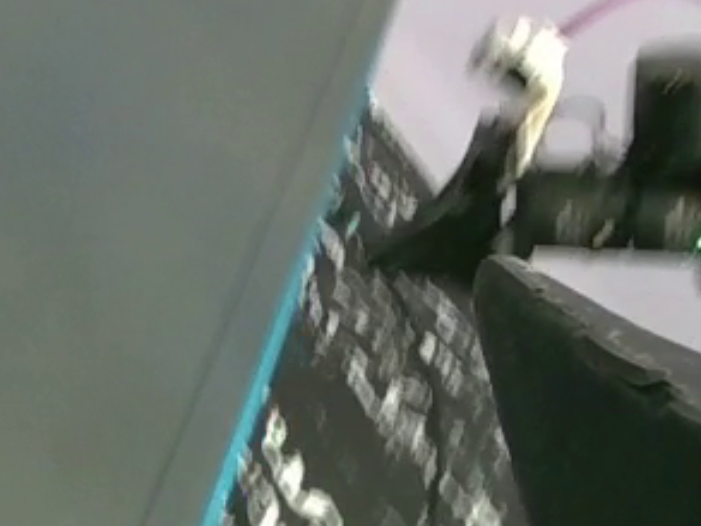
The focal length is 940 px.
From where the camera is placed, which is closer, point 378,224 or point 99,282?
point 99,282

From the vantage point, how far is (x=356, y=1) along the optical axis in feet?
1.513

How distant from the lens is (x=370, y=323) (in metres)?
0.845

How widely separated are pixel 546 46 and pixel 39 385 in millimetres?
362

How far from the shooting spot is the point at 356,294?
85.6cm

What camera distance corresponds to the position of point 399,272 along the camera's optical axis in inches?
24.42

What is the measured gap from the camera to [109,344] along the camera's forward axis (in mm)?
271

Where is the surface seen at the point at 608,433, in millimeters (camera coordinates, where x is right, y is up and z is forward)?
(27, -18, 107)

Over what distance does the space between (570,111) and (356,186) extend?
239 mm

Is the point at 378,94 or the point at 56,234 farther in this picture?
the point at 378,94

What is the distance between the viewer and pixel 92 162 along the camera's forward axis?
0.991 ft

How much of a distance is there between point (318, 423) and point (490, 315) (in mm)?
607

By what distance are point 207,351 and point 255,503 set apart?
40.0 centimetres

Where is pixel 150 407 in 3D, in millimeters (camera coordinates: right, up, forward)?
(-58, -41, 269)

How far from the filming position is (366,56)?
43.7 centimetres

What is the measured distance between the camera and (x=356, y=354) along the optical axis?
0.812 m

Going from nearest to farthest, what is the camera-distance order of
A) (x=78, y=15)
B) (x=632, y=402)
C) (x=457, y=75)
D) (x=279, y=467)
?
(x=632, y=402), (x=78, y=15), (x=279, y=467), (x=457, y=75)

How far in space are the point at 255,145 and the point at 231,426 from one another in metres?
0.119

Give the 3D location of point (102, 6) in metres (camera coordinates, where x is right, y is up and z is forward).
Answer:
(-0.096, 0.099, 0.346)

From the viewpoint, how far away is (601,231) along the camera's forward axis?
1.797ft

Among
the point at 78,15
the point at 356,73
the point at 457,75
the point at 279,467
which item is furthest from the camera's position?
the point at 457,75

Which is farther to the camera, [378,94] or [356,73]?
[378,94]

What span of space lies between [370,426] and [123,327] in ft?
1.701
